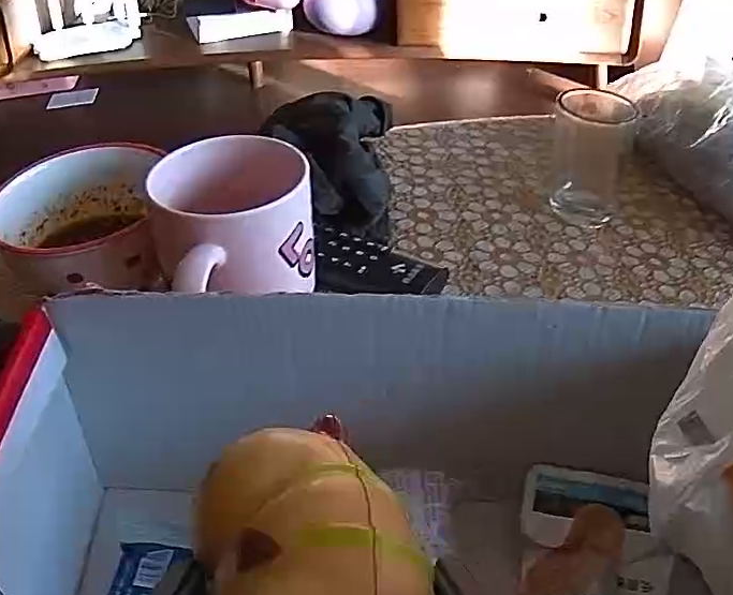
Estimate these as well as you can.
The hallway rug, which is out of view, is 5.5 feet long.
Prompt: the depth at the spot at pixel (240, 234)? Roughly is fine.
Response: Looks like 15 in.

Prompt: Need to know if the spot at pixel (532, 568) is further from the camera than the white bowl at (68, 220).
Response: No.

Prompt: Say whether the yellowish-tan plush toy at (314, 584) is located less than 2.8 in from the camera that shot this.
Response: No.

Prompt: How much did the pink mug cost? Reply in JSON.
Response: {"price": null, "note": "can't tell from the photo"}

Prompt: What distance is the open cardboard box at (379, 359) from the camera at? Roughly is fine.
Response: Roughly 12 in from the viewpoint.

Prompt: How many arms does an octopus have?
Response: Eight arms

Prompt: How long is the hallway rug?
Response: 5.5 feet

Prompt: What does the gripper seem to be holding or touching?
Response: A rounded yellowish-tan object with green stripes

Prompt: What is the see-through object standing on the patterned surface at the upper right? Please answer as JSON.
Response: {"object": "empty clear drinking glass"}

